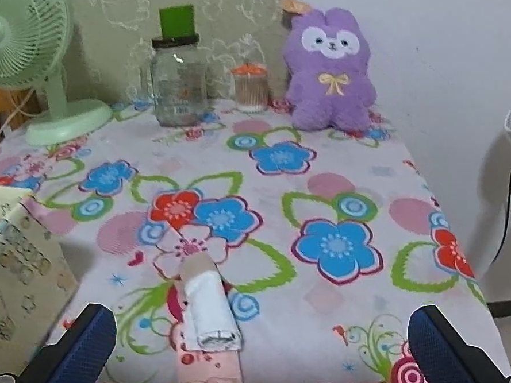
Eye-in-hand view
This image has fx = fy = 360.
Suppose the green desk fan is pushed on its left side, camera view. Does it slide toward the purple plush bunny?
Yes

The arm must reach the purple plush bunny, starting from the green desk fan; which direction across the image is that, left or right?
Right

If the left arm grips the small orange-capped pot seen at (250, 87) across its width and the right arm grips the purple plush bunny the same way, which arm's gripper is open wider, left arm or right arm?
Right arm

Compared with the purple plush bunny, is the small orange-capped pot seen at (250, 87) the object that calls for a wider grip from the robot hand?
No

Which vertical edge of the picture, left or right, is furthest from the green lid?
Right

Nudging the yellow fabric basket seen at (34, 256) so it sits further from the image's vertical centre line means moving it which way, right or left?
Left

